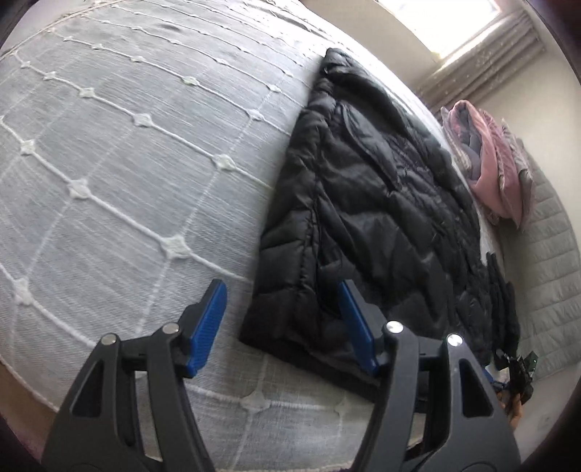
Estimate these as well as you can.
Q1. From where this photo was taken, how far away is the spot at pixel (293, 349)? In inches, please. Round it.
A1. 4 inches

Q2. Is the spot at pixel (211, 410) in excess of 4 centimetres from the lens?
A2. yes

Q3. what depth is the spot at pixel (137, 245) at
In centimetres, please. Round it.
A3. 10 centimetres

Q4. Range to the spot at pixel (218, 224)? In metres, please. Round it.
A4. 0.14 metres

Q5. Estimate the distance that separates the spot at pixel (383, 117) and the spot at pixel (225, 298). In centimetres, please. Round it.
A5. 31 centimetres

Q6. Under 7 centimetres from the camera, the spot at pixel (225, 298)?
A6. no

